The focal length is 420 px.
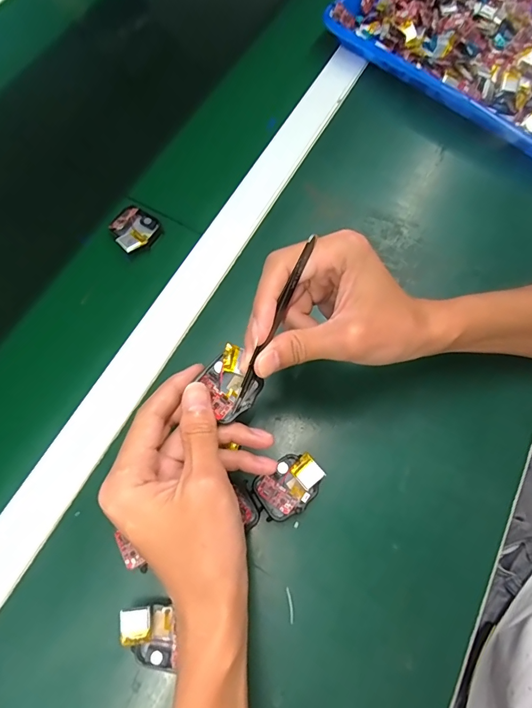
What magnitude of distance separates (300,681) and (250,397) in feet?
0.65

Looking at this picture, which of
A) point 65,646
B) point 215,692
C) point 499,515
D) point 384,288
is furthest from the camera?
point 499,515

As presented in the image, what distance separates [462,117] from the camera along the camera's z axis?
0.46m

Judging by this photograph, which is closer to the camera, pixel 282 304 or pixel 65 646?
pixel 282 304

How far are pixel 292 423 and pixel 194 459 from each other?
130 mm

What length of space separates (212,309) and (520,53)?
17.67 inches

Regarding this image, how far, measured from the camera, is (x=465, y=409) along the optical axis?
34.6cm

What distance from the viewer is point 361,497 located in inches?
12.54

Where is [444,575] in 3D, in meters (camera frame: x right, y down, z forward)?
(0.130, 0.161, 0.302)

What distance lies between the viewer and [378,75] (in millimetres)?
482

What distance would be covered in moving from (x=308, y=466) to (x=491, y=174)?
364mm

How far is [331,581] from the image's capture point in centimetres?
30.2

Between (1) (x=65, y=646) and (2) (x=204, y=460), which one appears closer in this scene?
(2) (x=204, y=460)

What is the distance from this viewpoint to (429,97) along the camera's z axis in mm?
464

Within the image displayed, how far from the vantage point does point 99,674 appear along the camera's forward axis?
10.99 inches

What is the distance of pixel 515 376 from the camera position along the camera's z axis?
1.148 feet

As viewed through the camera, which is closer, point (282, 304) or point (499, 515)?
point (282, 304)

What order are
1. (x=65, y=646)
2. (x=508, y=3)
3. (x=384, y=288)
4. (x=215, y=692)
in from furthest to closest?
(x=508, y=3), (x=65, y=646), (x=384, y=288), (x=215, y=692)

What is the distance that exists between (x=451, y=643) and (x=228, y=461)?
0.20 metres

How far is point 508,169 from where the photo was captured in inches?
17.18

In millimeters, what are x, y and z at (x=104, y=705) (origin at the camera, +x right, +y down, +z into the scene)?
(-106, 231, 273)

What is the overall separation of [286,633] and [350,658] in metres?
0.05

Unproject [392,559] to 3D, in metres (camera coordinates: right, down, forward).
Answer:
(0.093, 0.152, 0.306)
